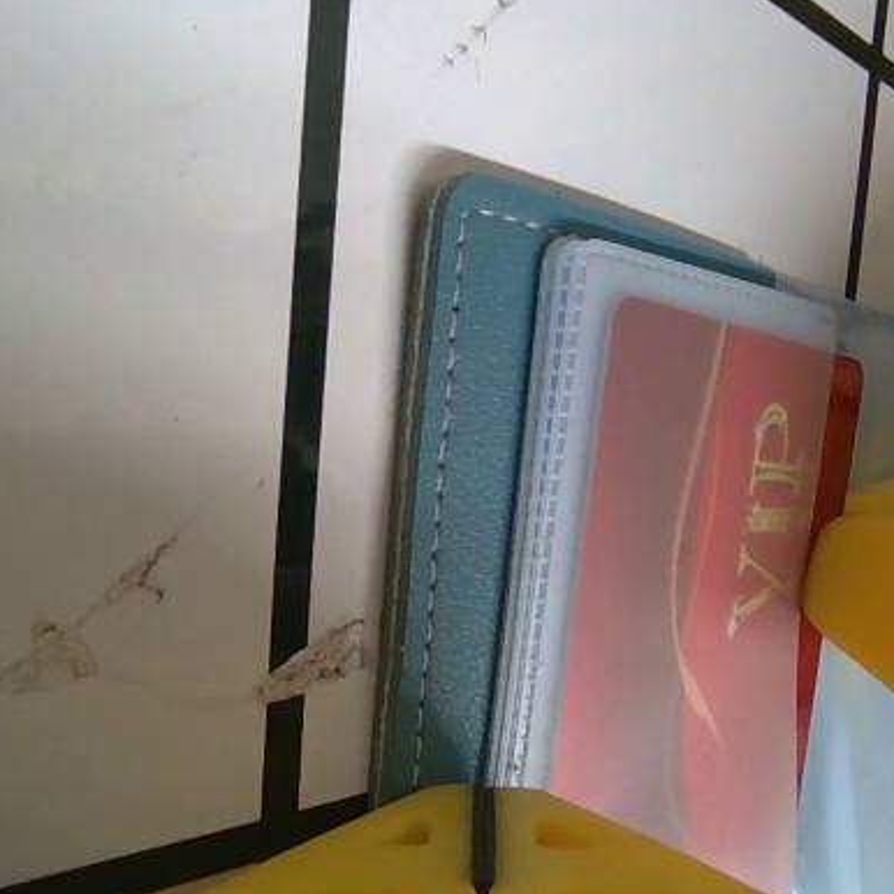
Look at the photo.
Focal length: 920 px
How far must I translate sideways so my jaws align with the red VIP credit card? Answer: 2.4 cm to the right
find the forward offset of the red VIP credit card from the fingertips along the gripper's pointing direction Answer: approximately 1.9 cm
